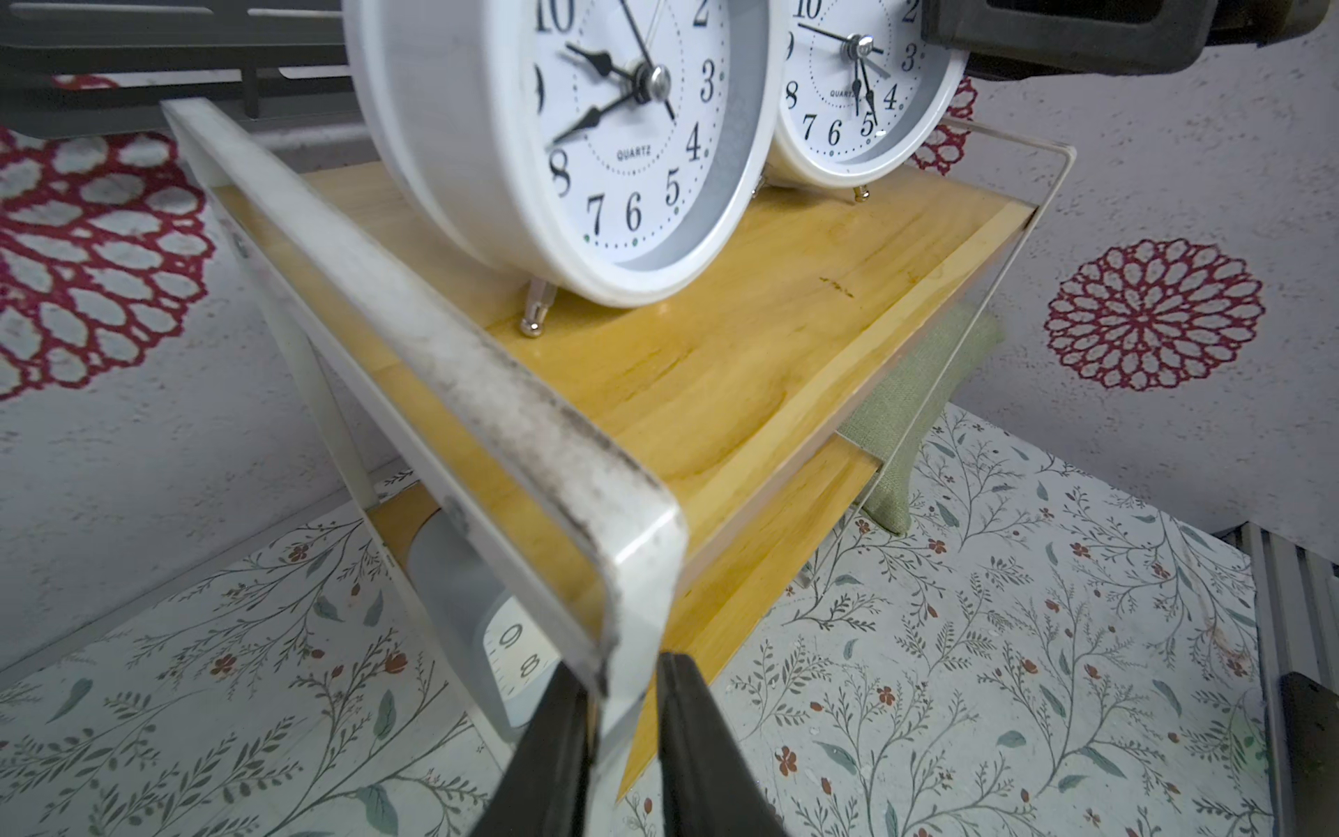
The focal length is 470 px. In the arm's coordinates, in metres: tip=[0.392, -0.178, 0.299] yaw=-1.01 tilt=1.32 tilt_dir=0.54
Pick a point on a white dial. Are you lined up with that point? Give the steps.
White dial: at (872, 82)
Going straight down, the gripper lands at: (637, 678)
Error right in the image ~ 0.084 m
Error up in the image ~ 0.175 m
Image right, in the arm's axes = (cos(yaw), sin(yaw)) = (cos(-1.01), sin(-1.01)) = (0.532, -0.847)
Image up, in the arm's axes = (-sin(yaw), cos(yaw)) = (0.847, 0.532)
Move = error right * image right + error up * image up = 0.084 * (0.532, -0.847) + 0.175 * (0.847, 0.532) = (0.193, 0.022) m
New position = tip + move = (0.392, -0.178) + (0.193, 0.022) = (0.585, -0.156) m
Distance to move = sqrt(0.193**2 + 0.022**2) = 0.194 m
Lined up (within 0.02 m)? 0.194 >= 0.02, so no
